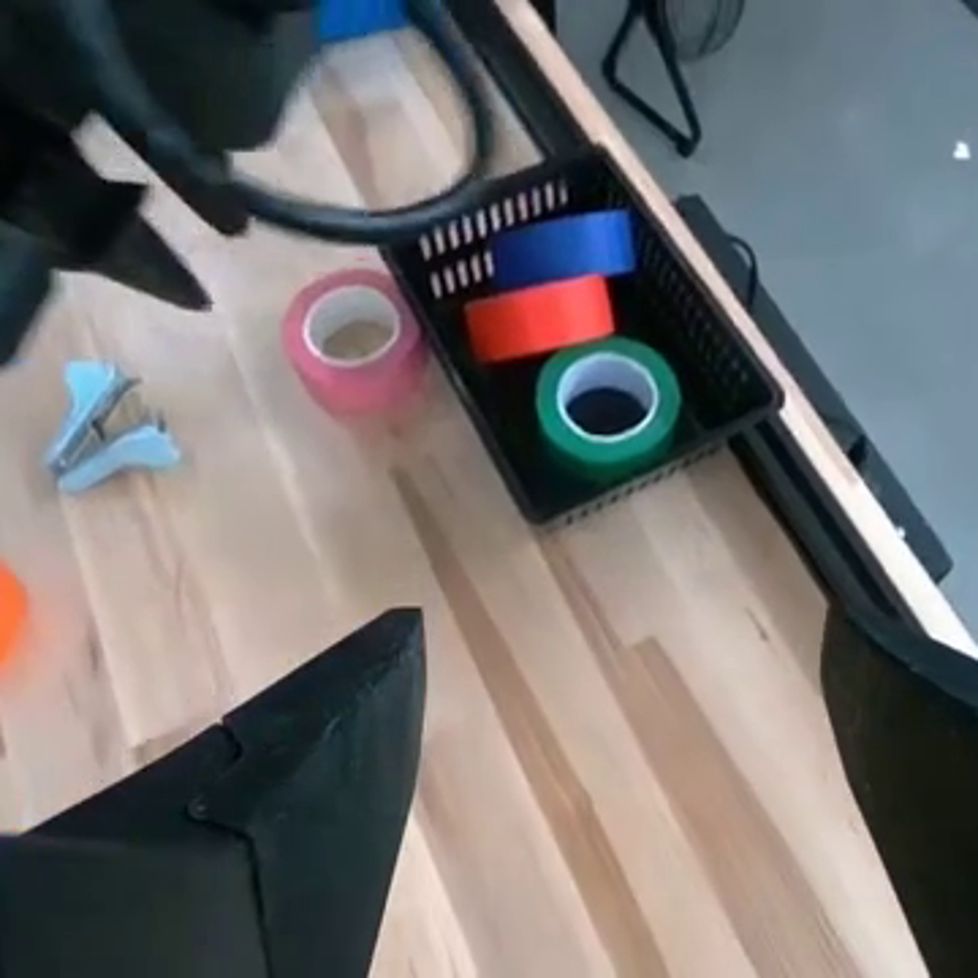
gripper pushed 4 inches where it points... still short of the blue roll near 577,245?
yes

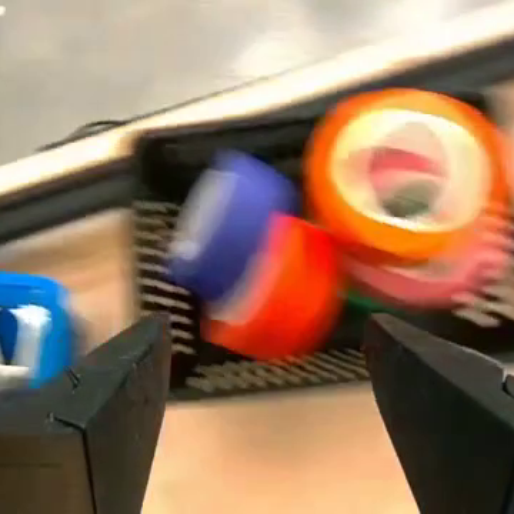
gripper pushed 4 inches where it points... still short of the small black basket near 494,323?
no

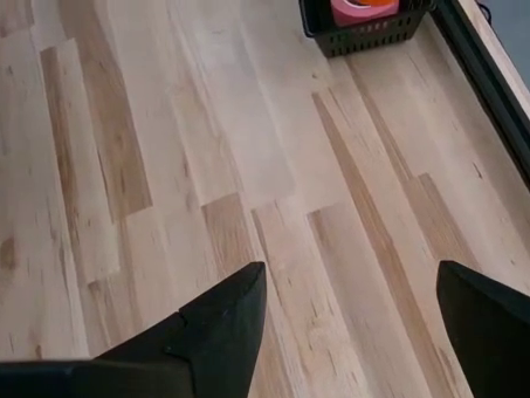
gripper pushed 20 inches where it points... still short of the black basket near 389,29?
no

